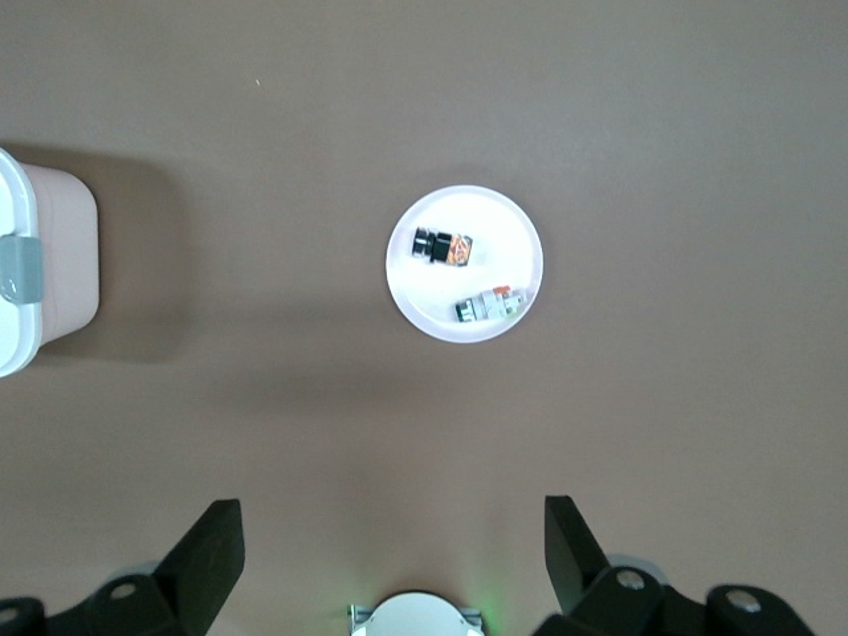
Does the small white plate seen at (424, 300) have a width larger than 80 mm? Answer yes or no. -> yes
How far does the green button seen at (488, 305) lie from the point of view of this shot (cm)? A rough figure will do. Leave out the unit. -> 61
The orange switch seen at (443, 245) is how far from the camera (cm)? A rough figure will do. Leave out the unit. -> 61
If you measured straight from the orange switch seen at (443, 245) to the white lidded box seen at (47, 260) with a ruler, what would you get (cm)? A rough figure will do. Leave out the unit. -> 42
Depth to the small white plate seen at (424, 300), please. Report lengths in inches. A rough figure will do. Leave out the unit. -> 25
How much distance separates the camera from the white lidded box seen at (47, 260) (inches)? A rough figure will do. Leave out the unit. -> 21
